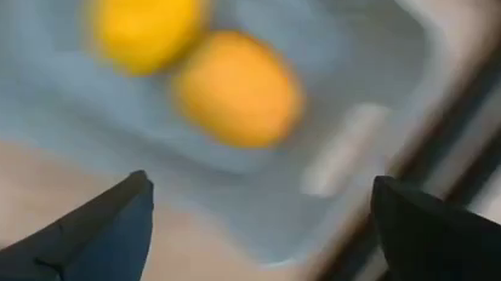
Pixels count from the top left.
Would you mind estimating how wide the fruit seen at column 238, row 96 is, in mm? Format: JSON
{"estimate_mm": 64}
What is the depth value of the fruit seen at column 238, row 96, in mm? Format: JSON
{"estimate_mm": 188}
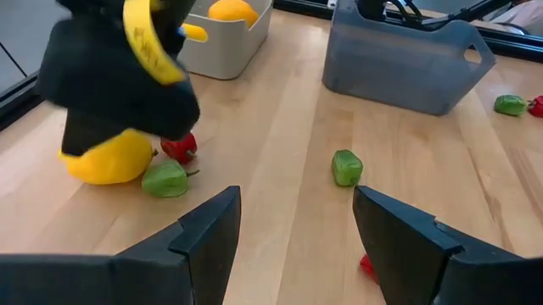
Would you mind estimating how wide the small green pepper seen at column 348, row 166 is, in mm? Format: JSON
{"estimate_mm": 29}
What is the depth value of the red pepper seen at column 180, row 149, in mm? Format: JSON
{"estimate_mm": 255}
